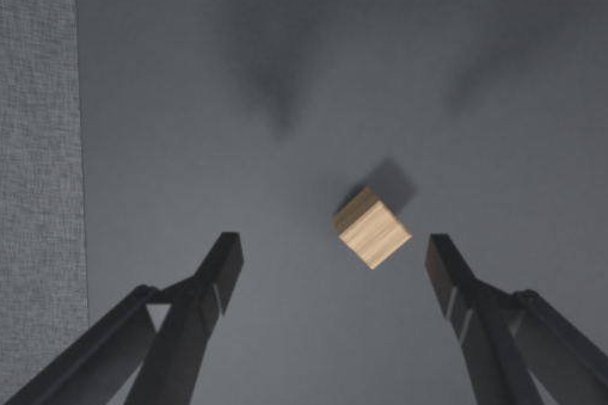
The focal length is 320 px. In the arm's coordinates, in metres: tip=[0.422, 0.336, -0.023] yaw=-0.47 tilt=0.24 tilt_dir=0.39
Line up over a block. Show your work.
Block: at (369, 228)
Spot straight below the gripper: (316, 195)
Offset right in the picture ≈ 0.028 m
Offset up in the picture ≈ -0.011 m
Picture right, in the arm's axes = (cos(yaw), sin(yaw)) = (cos(-0.47), sin(-0.47)) = (0.892, -0.453)
Picture up, in the arm's axes = (-sin(yaw), cos(yaw)) = (0.453, 0.892)
Move = offset right * picture right + offset up * picture up = 0.028 * (0.892, -0.453) + (-0.011) * (0.453, 0.892) = (0.020, -0.022) m
Target = tip + move = (0.422, 0.336) + (0.020, -0.022) = (0.442, 0.314) m
Distance to move = sqrt(0.020^2 + (-0.022)^2) = 0.030 m
Already lined up (within 0.02 m)? 0.030 >= 0.02, so no
